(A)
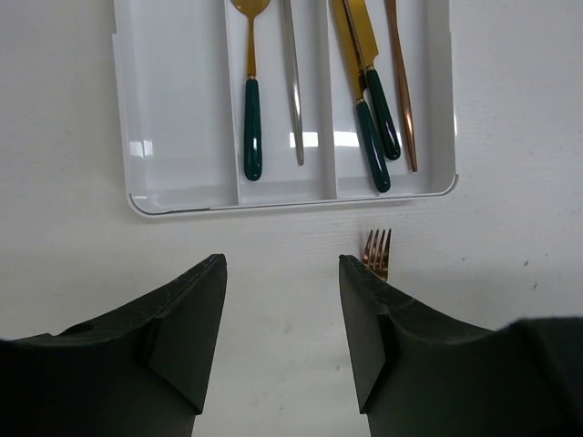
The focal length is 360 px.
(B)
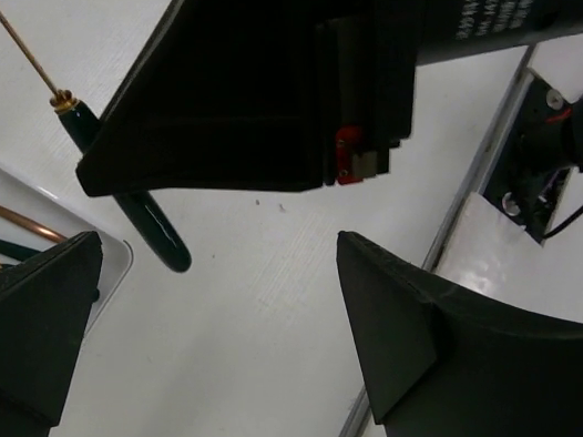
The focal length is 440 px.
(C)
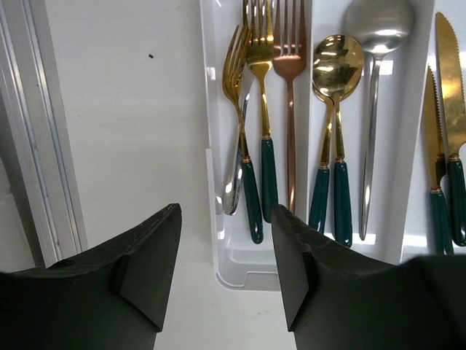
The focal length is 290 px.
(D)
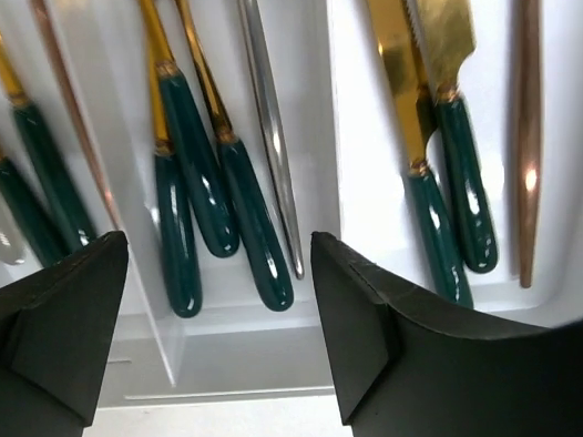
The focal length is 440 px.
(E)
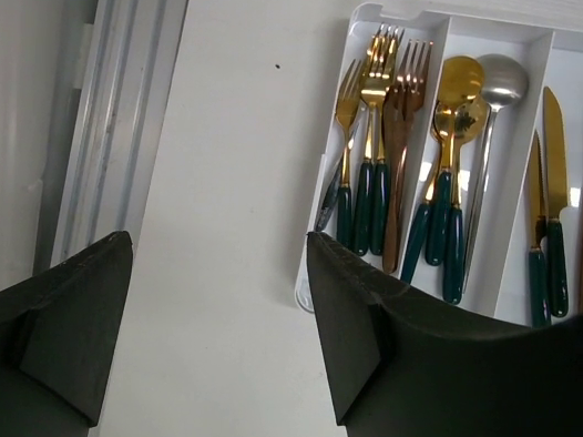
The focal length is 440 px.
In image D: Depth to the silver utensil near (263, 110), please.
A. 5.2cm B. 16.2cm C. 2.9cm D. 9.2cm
B
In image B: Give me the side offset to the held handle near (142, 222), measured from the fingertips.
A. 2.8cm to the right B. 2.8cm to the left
B
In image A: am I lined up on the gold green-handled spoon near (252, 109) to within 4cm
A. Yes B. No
B
